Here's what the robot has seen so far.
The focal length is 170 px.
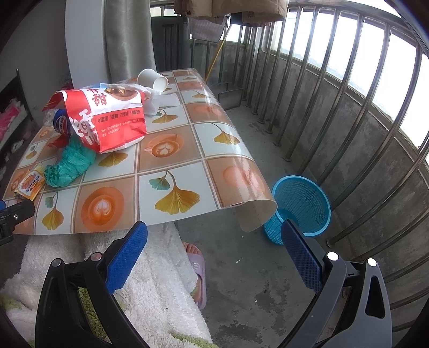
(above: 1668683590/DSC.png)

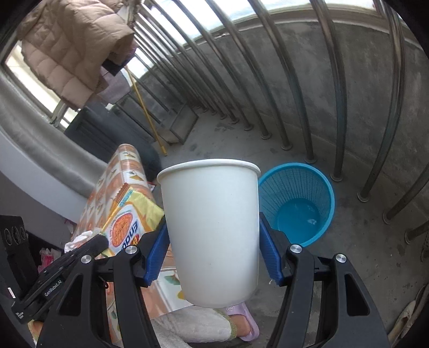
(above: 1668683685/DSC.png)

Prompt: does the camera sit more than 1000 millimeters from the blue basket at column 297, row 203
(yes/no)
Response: No.

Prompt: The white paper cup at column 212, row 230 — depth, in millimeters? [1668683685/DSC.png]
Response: 83 millimeters.

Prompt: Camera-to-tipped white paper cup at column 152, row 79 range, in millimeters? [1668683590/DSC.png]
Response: 384 millimeters.

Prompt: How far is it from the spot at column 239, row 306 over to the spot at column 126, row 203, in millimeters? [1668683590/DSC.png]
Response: 559 millimeters.

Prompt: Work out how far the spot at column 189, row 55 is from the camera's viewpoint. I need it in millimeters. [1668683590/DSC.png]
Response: 872 millimeters.

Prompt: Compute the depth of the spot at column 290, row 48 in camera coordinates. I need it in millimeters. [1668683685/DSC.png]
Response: 379 millimeters.

